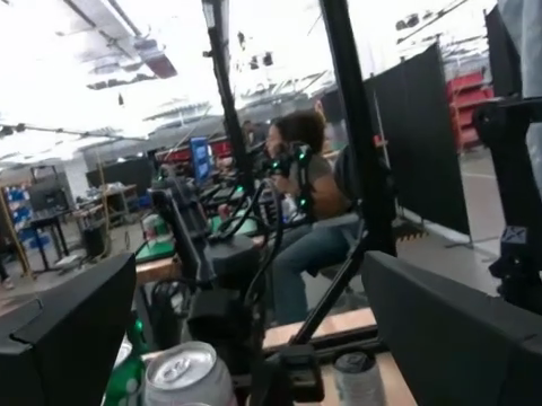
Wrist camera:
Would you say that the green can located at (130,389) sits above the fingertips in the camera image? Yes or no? No
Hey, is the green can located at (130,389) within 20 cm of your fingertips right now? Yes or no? No
